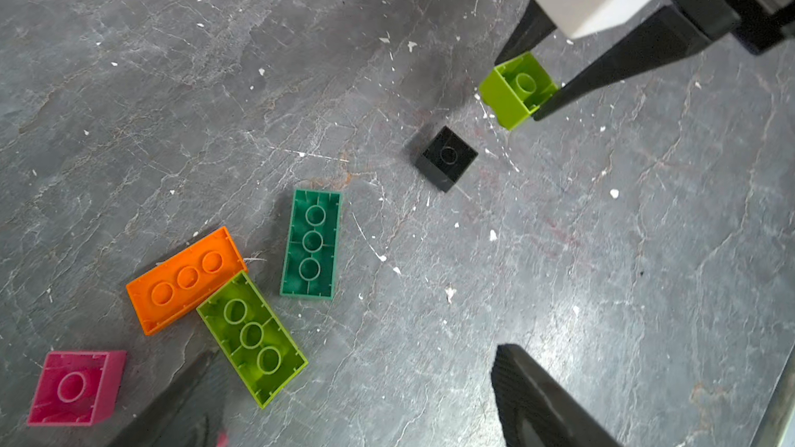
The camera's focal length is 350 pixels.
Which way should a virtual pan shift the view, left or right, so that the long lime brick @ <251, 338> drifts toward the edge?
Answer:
Right
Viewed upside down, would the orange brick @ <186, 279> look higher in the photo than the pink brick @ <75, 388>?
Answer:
No
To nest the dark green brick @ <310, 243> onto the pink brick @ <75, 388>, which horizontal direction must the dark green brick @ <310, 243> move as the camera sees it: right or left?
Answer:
Left
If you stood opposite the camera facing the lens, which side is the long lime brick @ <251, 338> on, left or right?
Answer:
Right
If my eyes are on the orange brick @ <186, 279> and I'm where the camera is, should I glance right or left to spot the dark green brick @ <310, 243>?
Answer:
Right
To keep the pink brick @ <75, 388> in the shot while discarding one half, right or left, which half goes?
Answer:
Right
